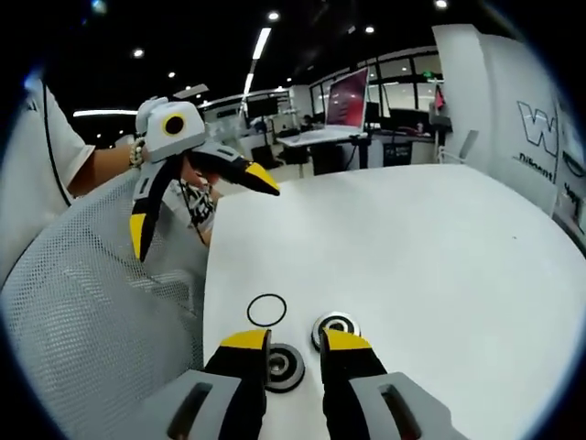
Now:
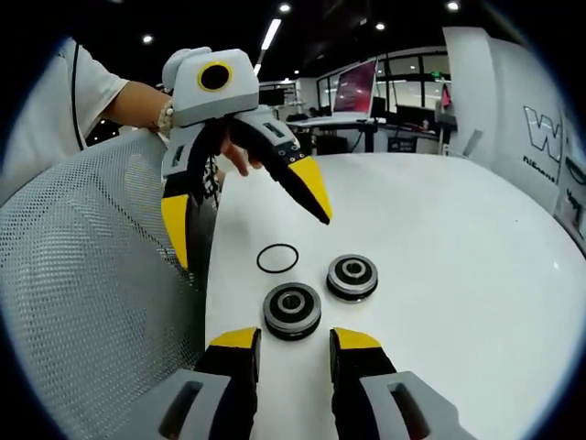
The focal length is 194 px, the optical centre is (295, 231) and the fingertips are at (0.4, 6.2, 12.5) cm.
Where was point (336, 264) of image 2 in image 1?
[320, 321]
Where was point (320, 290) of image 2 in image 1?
[304, 345]
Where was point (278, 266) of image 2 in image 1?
[268, 319]
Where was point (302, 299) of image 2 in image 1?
[286, 360]
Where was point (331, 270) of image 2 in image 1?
[315, 328]
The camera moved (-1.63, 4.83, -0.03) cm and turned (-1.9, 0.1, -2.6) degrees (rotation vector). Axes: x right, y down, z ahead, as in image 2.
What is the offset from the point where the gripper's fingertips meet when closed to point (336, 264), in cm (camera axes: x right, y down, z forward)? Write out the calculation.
In image 1: (320, 321)
Lens distortion: too large to triangulate
Depth by eye: about 15.9 cm
Right of the camera = (x - centre x) * depth / focal length = (336 - 295) * 15.9 / 194 = 3.4 cm
Down from the camera = (y - centre y) * depth / focal length = (264 - 231) * 15.9 / 194 = 2.7 cm
Offset = (right, down, depth) - fingertips = (3.4, 2.7, 15.9) - (0.4, 6.2, 12.5) = (3.0, -3.5, 3.4) cm
Between the fingers? no
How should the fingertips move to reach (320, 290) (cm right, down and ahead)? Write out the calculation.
In image 1: (304, 345)
Lens distortion: too large to triangulate
Depth by eye: about 15.9 cm
Right of the camera: about 2.1 cm
Down from the camera: about 5.0 cm
Offset = (right, down, depth) - fingertips = (2.1, 5.0, 15.9) - (0.4, 6.2, 12.5) = (1.7, -1.2, 3.4) cm
Between the fingers? no
